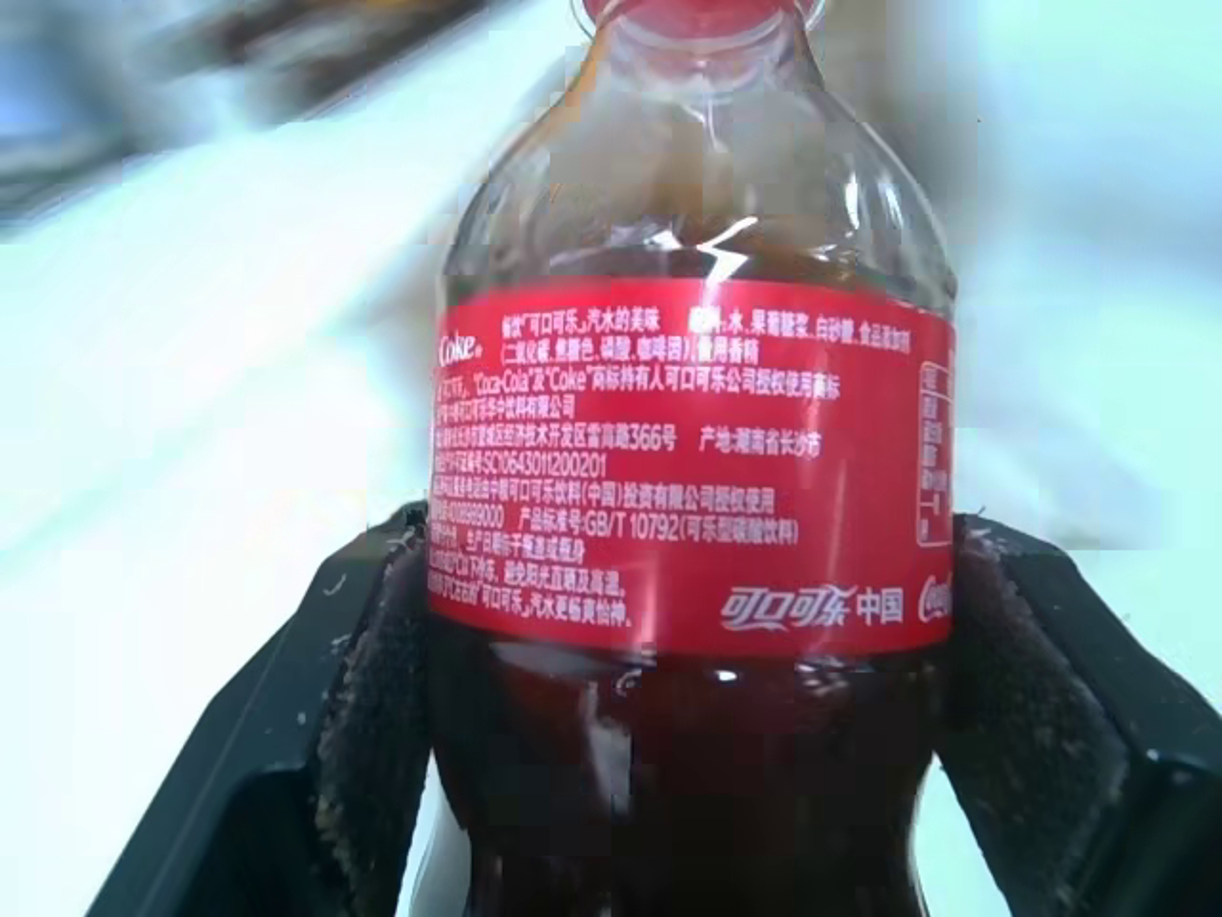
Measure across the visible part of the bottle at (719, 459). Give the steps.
Physical size ~ 5.3 cm
Edges: (434, 455), (949, 463)
Size in the image = sqrt((949 - 434)**2 + (463 - 455)**2) = 515 px
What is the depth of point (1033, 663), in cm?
6.8
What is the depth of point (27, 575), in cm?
28.3
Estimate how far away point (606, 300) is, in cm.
6.8
